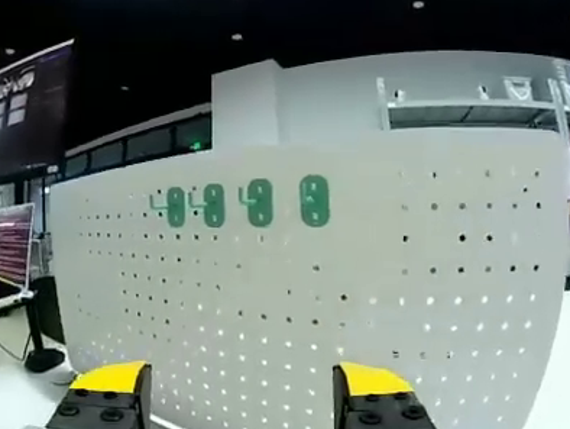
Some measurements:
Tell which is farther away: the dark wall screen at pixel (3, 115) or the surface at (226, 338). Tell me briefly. The dark wall screen at pixel (3, 115) is more distant.
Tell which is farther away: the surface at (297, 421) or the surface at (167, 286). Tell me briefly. The surface at (167, 286) is more distant.
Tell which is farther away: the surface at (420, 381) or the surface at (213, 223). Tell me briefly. The surface at (213, 223) is more distant.
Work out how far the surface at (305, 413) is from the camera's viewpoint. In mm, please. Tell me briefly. Depth: 273 millimeters.
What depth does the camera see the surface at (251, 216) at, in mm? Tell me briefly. Estimated at 290 millimeters.
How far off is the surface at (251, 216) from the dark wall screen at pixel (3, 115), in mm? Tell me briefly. They're about 785 millimeters apart.
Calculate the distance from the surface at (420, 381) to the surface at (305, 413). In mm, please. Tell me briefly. Somewhere around 123 millimeters.
